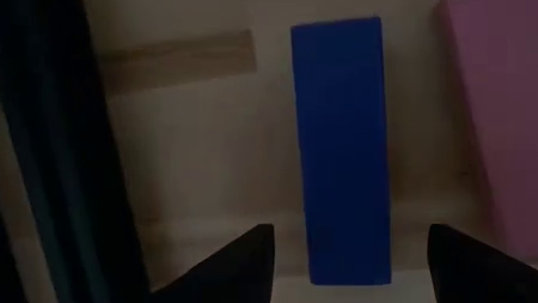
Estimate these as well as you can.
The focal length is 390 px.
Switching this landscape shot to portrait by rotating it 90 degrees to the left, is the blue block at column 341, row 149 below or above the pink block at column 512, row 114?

Below.

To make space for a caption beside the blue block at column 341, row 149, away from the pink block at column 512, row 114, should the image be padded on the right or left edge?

Left.

